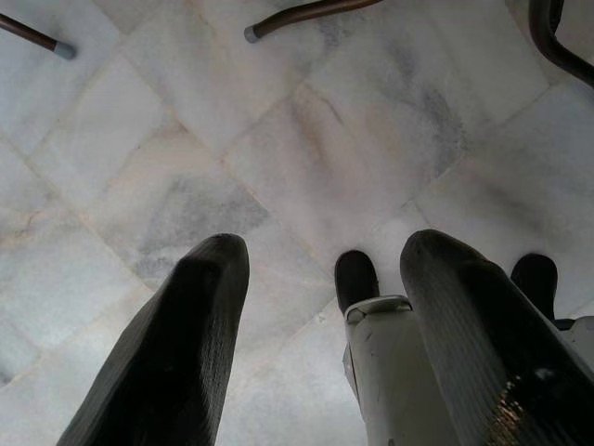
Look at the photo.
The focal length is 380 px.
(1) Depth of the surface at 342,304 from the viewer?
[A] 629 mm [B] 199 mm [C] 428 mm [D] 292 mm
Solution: [A] 629 mm
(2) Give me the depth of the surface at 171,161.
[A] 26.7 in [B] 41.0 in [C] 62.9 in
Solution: [A] 26.7 in
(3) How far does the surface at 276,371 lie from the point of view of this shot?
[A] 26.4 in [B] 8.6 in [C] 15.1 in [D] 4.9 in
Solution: [A] 26.4 in
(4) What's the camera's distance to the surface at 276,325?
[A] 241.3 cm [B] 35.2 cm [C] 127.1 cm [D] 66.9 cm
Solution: [D] 66.9 cm
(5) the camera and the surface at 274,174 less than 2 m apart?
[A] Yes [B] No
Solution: [A] Yes
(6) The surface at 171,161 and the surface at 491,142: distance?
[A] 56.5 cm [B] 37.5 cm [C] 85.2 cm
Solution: [A] 56.5 cm
